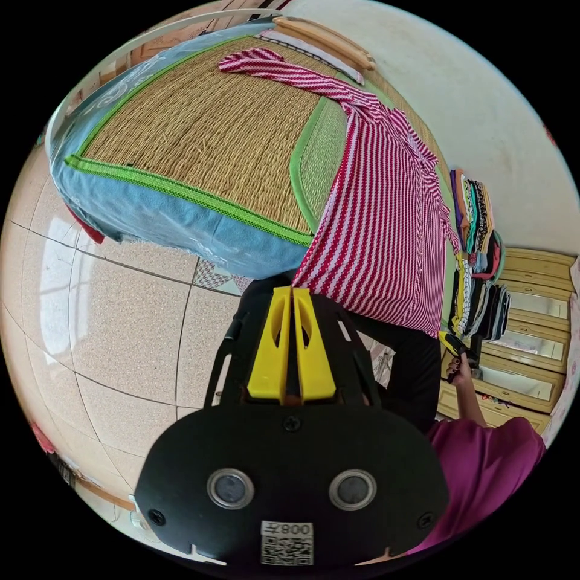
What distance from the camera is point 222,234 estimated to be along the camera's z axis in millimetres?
244

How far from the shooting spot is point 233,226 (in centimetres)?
23.5

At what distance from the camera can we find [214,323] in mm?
937

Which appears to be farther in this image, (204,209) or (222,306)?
(222,306)

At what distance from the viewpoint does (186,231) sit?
25.7cm

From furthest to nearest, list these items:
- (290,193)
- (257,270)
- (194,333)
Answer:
1. (194,333)
2. (257,270)
3. (290,193)

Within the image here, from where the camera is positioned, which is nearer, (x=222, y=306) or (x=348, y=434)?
(x=348, y=434)

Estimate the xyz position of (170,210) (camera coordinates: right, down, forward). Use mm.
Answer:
(-181, -127, 196)

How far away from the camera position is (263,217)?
23.5 centimetres

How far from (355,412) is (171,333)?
3.512ft

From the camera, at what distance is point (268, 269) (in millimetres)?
354

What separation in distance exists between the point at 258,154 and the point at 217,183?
89mm

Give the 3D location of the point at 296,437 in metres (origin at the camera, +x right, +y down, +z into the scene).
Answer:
(0.002, 0.046, 0.044)

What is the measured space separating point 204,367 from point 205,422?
3.668 ft

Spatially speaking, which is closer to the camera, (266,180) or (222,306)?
(266,180)

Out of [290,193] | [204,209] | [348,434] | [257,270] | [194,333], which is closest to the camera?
[348,434]

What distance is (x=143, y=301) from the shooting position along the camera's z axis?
72.1 cm

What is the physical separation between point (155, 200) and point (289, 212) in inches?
8.11

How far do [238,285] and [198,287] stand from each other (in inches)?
9.04

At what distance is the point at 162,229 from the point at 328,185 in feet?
1.120

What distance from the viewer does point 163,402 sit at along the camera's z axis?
0.829 meters

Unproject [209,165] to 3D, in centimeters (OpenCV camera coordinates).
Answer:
(-12.1, -19.1, 18.8)

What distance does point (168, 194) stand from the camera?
0.171 metres
